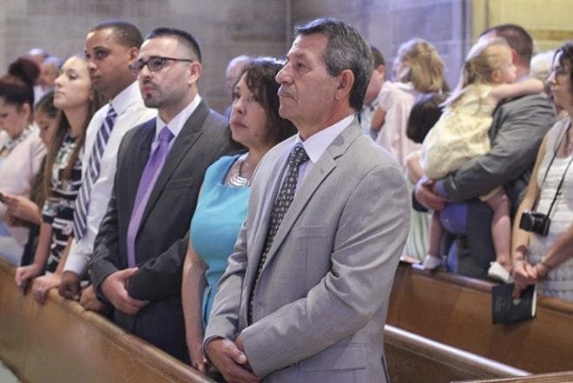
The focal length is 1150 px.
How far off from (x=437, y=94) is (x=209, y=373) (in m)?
3.36

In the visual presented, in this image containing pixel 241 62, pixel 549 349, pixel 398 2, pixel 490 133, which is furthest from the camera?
pixel 398 2

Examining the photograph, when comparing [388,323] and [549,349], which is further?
[388,323]

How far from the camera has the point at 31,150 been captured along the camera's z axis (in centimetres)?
685

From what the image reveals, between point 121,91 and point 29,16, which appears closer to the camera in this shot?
point 121,91

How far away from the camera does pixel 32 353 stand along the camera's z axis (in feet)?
18.5

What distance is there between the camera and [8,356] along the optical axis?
6125 millimetres

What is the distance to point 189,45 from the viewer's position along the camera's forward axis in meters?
4.59

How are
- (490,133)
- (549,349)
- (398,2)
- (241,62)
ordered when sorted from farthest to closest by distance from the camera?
(398,2)
(241,62)
(490,133)
(549,349)

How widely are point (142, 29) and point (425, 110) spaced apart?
5967mm

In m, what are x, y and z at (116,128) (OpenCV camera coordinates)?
(-0.75, -0.28, 5.08)

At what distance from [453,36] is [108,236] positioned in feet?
17.2

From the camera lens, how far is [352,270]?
2.98 metres

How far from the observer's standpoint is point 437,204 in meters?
5.64

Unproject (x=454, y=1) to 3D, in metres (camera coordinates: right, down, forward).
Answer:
(1.35, -1.53, 9.26)

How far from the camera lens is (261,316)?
3.13m

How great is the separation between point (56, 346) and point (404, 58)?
319 cm

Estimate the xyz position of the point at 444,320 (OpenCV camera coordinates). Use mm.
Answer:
(738, 599, 5367)

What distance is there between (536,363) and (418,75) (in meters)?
2.92

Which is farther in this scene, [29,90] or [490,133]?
[29,90]

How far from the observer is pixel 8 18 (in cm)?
1144

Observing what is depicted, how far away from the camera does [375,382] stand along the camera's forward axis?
9.96 feet

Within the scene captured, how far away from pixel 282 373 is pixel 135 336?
1236 millimetres
